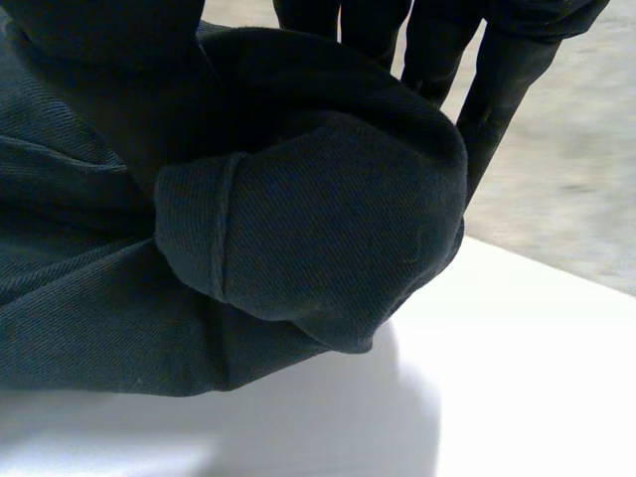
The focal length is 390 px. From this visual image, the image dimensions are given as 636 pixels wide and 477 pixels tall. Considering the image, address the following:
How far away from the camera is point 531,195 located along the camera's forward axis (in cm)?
51.9

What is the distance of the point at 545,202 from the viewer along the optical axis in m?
0.52

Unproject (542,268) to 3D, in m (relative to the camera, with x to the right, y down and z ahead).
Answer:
(0.276, 0.041, 0.472)

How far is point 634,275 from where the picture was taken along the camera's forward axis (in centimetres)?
49.5

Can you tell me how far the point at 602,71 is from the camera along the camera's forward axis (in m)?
0.46

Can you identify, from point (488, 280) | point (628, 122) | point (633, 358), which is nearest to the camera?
point (633, 358)

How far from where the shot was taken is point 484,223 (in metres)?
0.55

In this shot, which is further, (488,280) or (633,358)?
(488,280)

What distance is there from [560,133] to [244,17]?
1.598ft

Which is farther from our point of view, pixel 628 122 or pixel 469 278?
pixel 628 122

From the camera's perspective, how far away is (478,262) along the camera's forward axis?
16.52 inches

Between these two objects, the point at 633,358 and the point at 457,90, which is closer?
the point at 633,358

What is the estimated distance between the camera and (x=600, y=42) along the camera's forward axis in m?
0.46

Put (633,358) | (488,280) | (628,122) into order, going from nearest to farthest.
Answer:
(633,358) < (488,280) < (628,122)

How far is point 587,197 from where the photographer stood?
49.6 cm

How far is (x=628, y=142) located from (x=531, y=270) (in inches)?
7.93

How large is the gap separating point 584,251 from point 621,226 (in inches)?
2.01

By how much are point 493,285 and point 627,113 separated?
30.4 centimetres

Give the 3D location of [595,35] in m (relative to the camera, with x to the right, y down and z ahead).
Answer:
(0.332, -0.236, 0.458)

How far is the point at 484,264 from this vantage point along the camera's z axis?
1.372ft

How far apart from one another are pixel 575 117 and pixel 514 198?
0.392ft

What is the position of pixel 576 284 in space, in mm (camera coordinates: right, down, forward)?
(305, 58, 451)

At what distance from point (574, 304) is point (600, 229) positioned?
18.3cm
